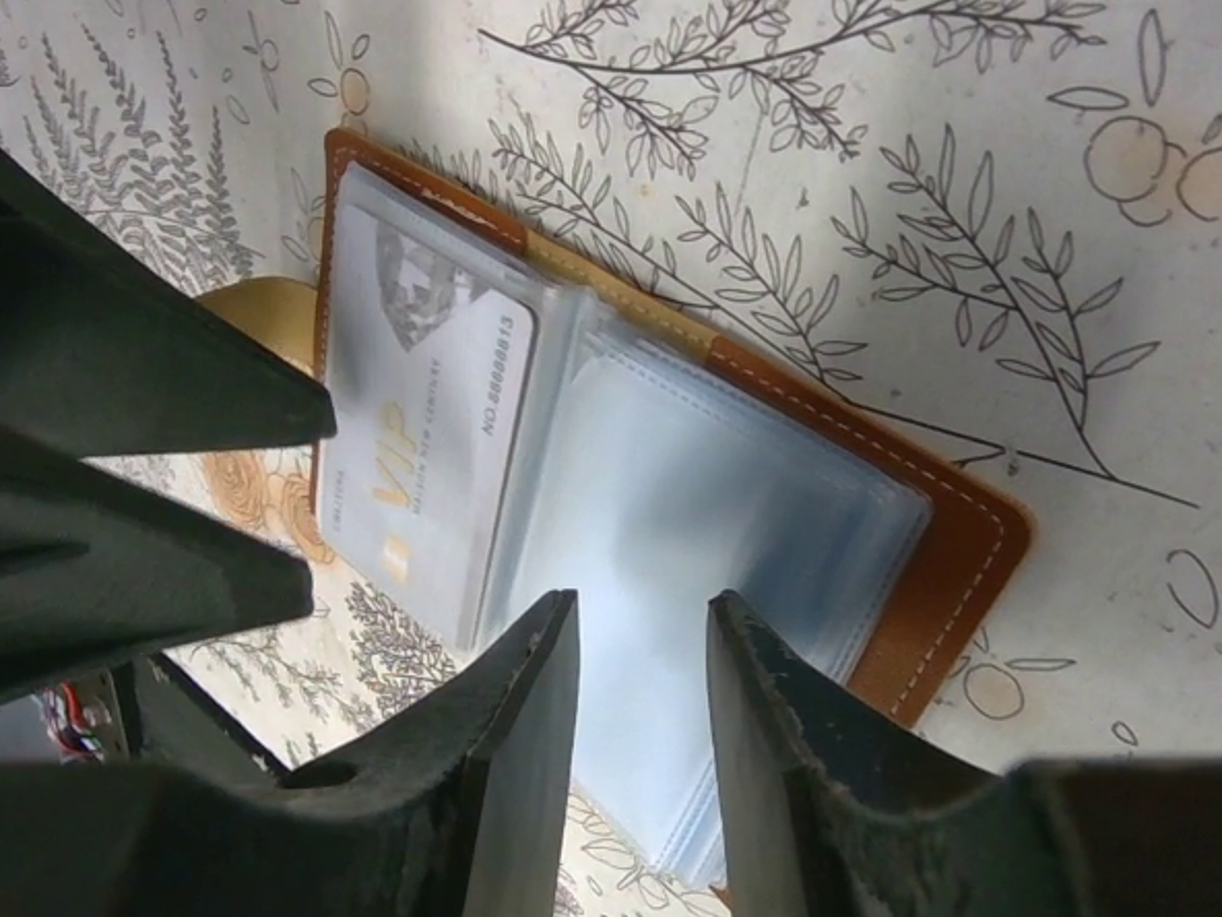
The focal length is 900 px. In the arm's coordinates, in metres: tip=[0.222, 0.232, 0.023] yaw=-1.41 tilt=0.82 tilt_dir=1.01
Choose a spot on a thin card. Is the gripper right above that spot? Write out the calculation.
Thin card: pixel (428, 333)
Spot straight below the gripper: (674, 589)
Offset right in the picture ≈ -0.059 m
Offset up in the picture ≈ 0.038 m
Picture right, in the arm's axes = (cos(yaw), sin(yaw)) = (cos(-1.41), sin(-1.41)) = (0.160, -0.987)
Picture up, in the arm's axes = (-sin(yaw), cos(yaw)) = (0.987, 0.160)
Move = offset right * picture right + offset up * picture up = -0.059 * (0.160, -0.987) + 0.038 * (0.987, 0.160) = (0.028, 0.064) m
New position = tip + move = (0.222, 0.232) + (0.028, 0.064) = (0.250, 0.296) m
Distance to move = sqrt(0.028^2 + 0.064^2) = 0.070 m
Lined up (within 0.02 m)? 0.070 >= 0.02, so no
